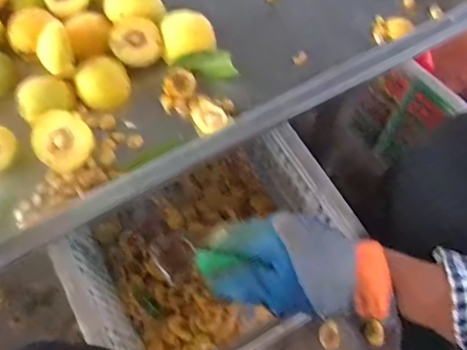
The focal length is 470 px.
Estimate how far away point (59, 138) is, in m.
0.474
